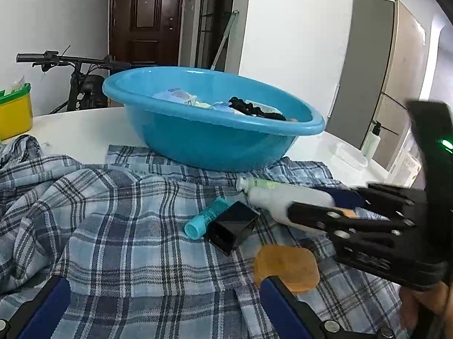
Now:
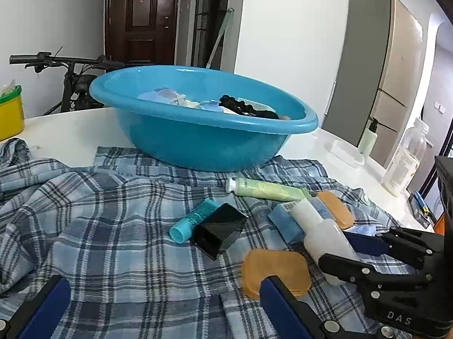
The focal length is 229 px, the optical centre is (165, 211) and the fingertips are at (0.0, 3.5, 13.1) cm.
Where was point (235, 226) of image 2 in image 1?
[246, 223]
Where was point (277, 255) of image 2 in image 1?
[287, 251]
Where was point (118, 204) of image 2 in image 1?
[132, 201]
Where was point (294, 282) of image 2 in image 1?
[302, 278]
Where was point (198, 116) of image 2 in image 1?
[210, 116]
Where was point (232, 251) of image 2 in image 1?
[244, 247]
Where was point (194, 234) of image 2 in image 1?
[208, 230]
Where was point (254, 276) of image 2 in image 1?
[265, 271]
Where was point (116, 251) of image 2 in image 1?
[131, 247]
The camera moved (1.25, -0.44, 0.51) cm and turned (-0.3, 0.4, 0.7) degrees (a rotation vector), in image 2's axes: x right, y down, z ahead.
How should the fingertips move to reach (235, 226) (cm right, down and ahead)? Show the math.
Match in image 1: (246, 223)
Lens distortion: too large to triangulate
Depth by eye: about 18.8 cm
Right of the camera: about 5.9 cm
Down from the camera: about 1.3 cm
From the fingertips = (right, down, depth) - fingertips = (5.9, 1.3, 18.8) - (0.0, 3.5, 13.1) = (5.9, -2.2, 5.7) cm
Would the fingertips close on that exact spot? no
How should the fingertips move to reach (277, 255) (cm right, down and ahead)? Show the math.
Match in image 1: (287, 251)
Lens distortion: too large to triangulate
Depth by eye: about 17.8 cm
Right of the camera: about 9.7 cm
Down from the camera: about 3.8 cm
From the fingertips = (right, down, depth) - fingertips = (9.7, 3.8, 17.8) - (0.0, 3.5, 13.1) = (9.7, 0.3, 4.7) cm
Would the fingertips close on that exact spot? no
